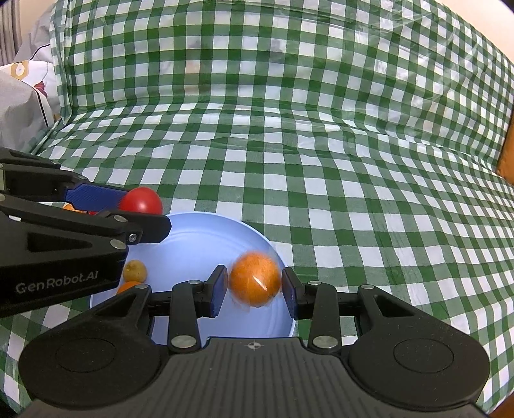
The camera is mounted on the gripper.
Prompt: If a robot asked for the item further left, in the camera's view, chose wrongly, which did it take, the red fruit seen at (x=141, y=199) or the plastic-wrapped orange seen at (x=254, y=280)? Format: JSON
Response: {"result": "the plastic-wrapped orange"}

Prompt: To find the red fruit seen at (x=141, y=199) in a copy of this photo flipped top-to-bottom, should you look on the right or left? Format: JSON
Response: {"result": "left"}

